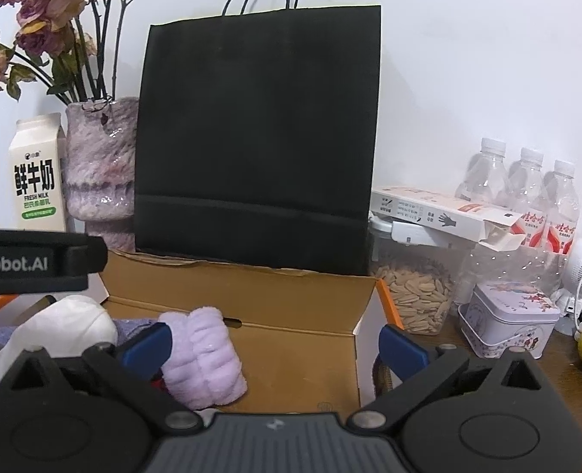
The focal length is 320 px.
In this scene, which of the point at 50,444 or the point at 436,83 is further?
the point at 436,83

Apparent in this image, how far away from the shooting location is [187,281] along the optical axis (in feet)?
1.036

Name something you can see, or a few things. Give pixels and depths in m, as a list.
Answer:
- open orange-edged cardboard box (242,297): 0.313 m

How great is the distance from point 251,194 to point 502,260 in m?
0.308

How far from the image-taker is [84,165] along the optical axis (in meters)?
0.310

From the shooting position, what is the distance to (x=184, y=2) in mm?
350

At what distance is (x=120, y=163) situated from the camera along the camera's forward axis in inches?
12.76

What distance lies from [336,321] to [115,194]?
28.5 cm

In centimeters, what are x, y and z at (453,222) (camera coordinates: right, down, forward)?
(14.2, -1.3, 25.3)

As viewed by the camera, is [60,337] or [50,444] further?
[60,337]

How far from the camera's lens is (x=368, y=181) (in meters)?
0.269

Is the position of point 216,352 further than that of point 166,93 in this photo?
No

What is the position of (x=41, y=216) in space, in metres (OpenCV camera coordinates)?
(-0.317, -0.030, 0.316)

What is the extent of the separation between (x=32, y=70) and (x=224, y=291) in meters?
0.379

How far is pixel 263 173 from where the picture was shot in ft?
0.967

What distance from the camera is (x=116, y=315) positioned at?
31.0 cm

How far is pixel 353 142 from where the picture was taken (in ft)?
0.860

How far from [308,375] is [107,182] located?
0.980 feet
